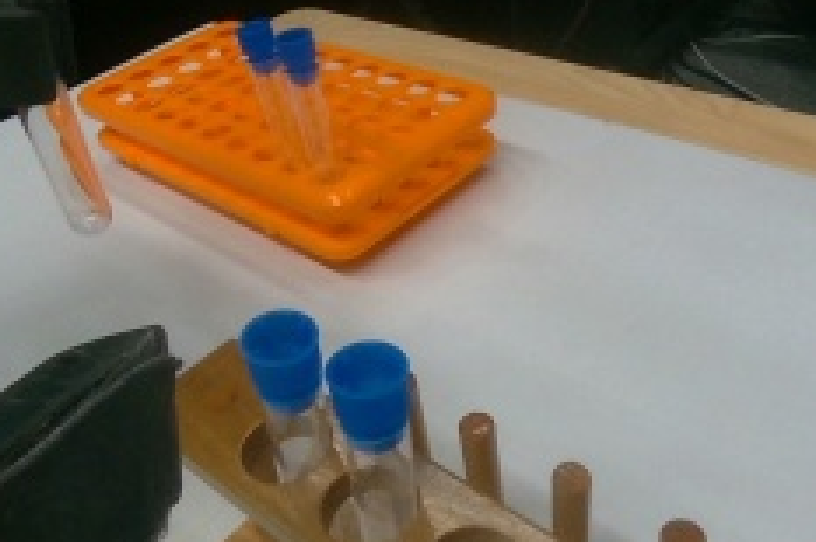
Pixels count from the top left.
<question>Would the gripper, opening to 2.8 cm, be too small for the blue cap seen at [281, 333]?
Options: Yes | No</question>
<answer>No</answer>
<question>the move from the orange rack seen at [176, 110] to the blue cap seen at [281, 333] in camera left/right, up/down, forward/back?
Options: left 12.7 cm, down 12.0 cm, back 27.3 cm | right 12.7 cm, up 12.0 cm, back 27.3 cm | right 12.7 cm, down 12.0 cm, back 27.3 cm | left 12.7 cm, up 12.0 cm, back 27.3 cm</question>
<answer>right 12.7 cm, down 12.0 cm, back 27.3 cm</answer>
